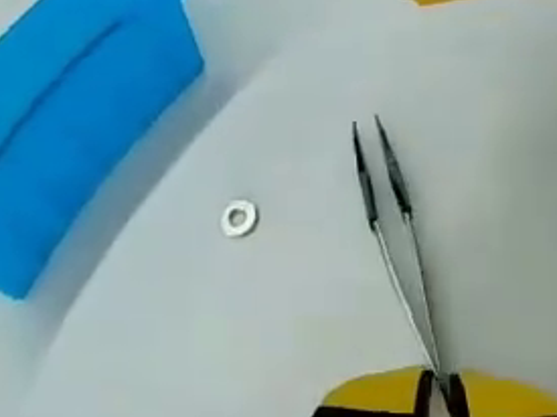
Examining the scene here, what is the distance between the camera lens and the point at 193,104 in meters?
0.21

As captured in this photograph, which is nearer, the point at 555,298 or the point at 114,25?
the point at 555,298

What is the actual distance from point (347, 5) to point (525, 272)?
173 millimetres

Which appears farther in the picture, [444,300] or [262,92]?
[262,92]

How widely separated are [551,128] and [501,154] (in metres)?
0.03

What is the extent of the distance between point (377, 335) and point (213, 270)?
0.07m

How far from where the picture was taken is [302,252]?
15.9 centimetres

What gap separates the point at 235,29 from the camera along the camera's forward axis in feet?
0.77

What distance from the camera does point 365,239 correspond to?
15.5 centimetres

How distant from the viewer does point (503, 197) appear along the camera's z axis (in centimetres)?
14.6

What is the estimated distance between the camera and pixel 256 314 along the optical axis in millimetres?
154

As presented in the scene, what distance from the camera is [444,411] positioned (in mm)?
119

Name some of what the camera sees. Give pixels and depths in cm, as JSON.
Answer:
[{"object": "washer", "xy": [242, 219], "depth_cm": 17.3}, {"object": "tweezers", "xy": [393, 179], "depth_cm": 15.9}]

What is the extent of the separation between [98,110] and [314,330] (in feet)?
0.43

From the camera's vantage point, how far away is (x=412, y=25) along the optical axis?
20.0cm

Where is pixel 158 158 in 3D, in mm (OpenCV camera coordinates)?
(-59, -22, 201)

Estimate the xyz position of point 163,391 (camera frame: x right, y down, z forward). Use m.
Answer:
(-0.049, 0.068, 0.150)

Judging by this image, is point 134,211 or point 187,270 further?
point 134,211
